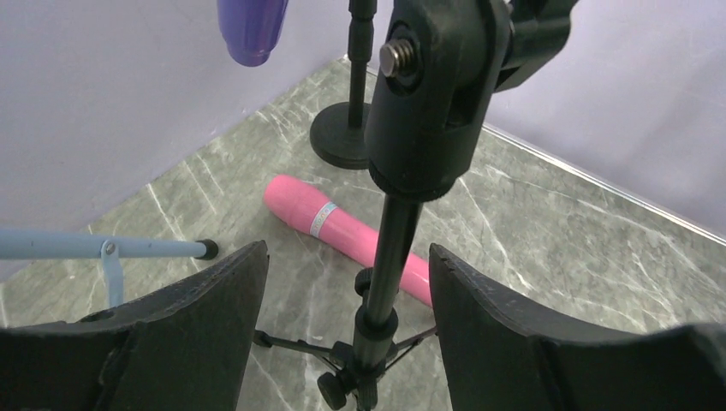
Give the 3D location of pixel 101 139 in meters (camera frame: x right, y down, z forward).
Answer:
(-0.245, -0.064, 0.344)

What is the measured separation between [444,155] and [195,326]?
6.7cm

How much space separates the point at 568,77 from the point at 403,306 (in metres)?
0.340

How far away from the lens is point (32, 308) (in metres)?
0.315

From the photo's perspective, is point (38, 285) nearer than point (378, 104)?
No

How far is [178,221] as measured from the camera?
0.376 m

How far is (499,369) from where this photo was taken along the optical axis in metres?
0.072

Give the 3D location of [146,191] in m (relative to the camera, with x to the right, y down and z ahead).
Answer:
(-0.233, -0.018, 0.397)

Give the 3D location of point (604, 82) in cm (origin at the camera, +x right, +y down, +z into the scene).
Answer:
(27.8, -14.4, 42.1)

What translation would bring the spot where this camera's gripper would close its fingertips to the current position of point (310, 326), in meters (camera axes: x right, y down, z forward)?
(-0.039, 0.086, 0.171)

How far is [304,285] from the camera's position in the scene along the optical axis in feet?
1.124

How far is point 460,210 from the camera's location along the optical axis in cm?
40.6

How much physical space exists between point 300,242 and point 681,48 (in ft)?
1.393

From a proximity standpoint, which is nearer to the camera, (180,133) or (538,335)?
(538,335)

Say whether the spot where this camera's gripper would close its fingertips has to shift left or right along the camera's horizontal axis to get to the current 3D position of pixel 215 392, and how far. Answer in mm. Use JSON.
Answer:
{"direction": "left", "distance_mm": 33}

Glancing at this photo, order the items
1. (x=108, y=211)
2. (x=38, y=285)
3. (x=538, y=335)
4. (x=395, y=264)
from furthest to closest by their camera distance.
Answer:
(x=108, y=211) > (x=38, y=285) > (x=395, y=264) > (x=538, y=335)

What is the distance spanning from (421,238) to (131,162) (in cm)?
31.0

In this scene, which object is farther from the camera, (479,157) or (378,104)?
(479,157)

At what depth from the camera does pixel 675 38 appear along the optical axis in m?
0.360

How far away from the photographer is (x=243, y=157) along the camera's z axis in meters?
0.435

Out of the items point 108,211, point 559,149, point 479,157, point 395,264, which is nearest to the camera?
point 395,264

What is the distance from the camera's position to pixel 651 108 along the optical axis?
0.410m

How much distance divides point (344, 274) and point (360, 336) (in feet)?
0.630

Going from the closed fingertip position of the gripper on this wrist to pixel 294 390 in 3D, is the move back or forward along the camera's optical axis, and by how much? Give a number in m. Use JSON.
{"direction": "forward", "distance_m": 0.140}

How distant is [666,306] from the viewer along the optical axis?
1.149 ft

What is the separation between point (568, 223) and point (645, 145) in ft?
0.491

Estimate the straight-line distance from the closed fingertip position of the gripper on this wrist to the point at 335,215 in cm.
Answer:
19.8
